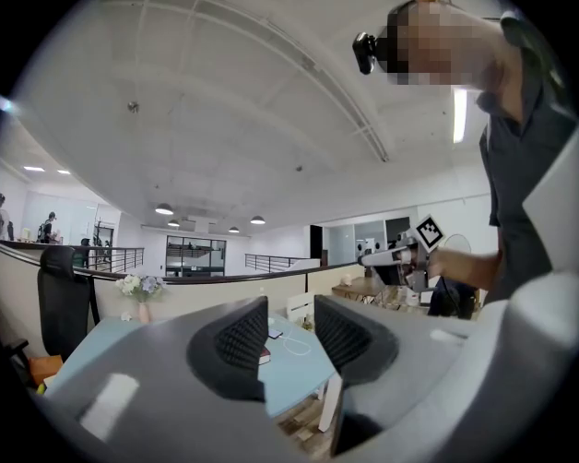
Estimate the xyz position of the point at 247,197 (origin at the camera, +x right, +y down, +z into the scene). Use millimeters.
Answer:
(-1714, -1372, 5423)

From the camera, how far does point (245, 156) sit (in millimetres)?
3232

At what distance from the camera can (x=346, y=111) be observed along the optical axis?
5.505 feet

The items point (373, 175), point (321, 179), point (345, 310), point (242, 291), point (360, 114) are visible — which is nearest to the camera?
point (345, 310)

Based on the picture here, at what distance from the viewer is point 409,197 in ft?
8.033

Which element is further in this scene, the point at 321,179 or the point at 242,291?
the point at 321,179

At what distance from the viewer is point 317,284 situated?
5.295 ft

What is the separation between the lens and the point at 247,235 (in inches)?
285.67

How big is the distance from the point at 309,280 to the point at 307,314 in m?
0.455

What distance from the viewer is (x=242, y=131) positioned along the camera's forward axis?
2440mm

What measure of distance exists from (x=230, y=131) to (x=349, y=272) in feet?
11.910

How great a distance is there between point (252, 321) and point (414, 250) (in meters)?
0.334

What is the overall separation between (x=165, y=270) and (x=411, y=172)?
9.905 metres

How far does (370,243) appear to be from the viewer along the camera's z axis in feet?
15.825

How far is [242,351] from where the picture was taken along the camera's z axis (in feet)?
0.240

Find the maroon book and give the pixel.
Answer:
(263, 356)

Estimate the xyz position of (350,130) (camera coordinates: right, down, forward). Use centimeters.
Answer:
(127.1, -209.7, 233.8)

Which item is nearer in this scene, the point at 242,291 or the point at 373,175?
the point at 242,291
